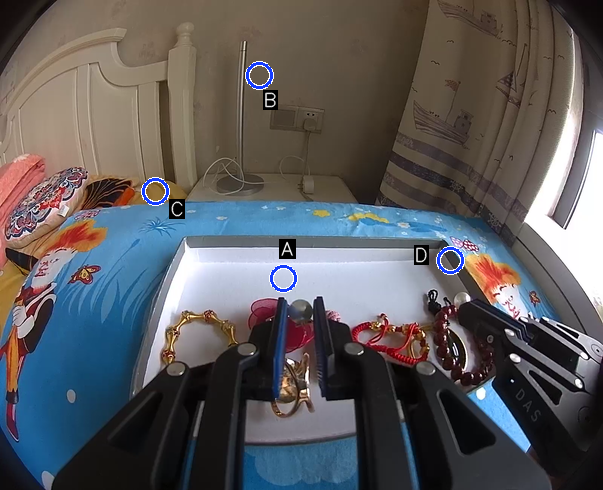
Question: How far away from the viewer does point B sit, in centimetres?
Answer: 59 cm.

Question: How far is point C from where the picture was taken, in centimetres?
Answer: 62 cm.

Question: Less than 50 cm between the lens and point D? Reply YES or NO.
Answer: YES.

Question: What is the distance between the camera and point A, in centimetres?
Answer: 22 cm.

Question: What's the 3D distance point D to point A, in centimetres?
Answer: 19 cm.

